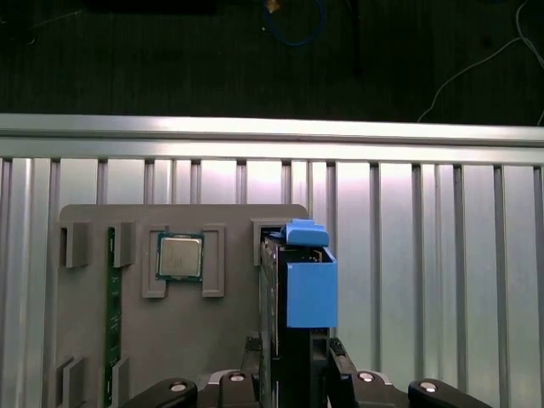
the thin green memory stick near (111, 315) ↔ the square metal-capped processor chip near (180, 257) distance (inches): 2.6
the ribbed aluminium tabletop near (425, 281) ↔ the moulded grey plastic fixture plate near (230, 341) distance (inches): 7.0
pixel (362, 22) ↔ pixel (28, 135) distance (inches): 46.7
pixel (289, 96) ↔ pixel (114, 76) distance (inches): 22.8
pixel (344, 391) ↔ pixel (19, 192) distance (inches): 11.8
